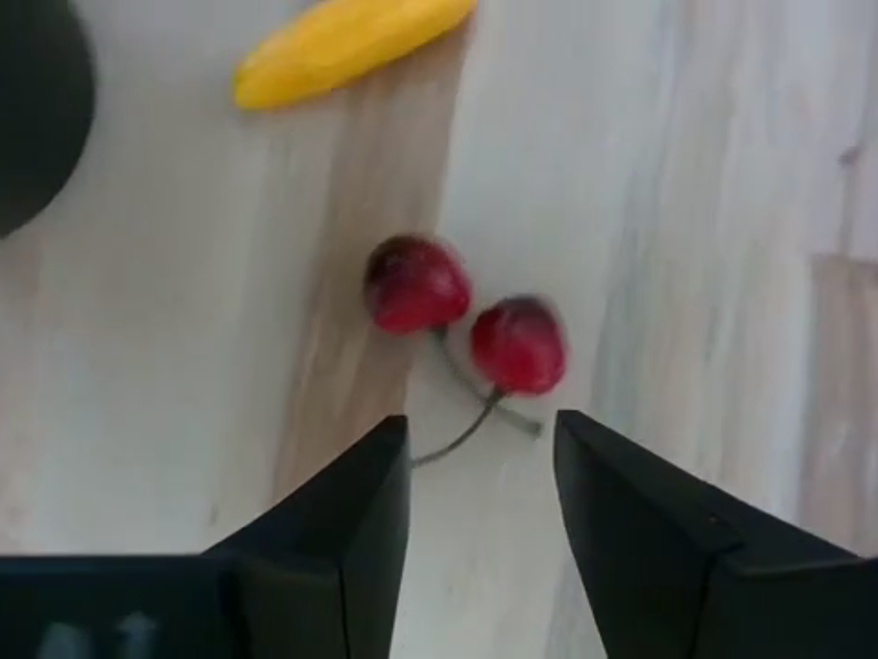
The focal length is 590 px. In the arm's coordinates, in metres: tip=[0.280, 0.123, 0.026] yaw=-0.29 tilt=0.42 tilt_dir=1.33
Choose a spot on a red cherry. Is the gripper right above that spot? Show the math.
Red cherry: pixel (416, 286)
Spot straight below the gripper: (470, 424)
Gap right in the image: about -0.013 m
Gap up in the image: about 0.032 m
Image right, in the arm's axes = (cos(yaw), sin(yaw)) = (cos(-0.29), sin(-0.29)) = (0.958, -0.286)
Image up, in the arm's axes = (-sin(yaw), cos(yaw)) = (0.286, 0.958)
Move = gap right * image right + gap up * image up = -0.013 * (0.958, -0.286) + 0.032 * (0.286, 0.958) = (-0.003, 0.034) m
New position = tip + move = (0.280, 0.123) + (-0.003, 0.034) = (0.277, 0.157) m
Distance to move = sqrt((-0.003)^2 + 0.034^2) = 0.034 m
Lined up (within 0.02 m)? 0.034 >= 0.02, so no
